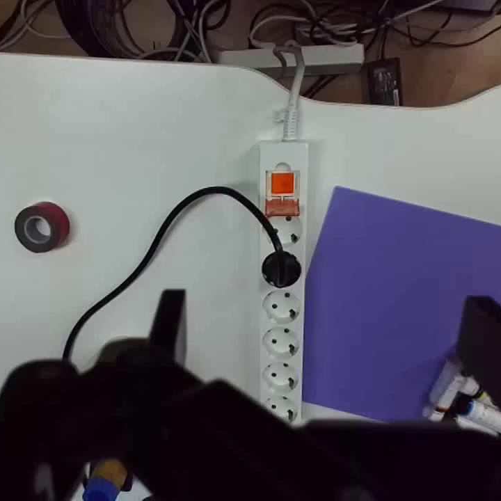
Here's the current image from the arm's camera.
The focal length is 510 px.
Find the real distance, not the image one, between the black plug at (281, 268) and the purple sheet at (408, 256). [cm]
Straight line: 16.9 centimetres.
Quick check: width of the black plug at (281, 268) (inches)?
I'd estimate 1.5 inches.
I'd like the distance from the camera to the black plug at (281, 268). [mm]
It's 460 millimetres away.
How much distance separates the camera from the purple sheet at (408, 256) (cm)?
It's about 54.6 centimetres away.
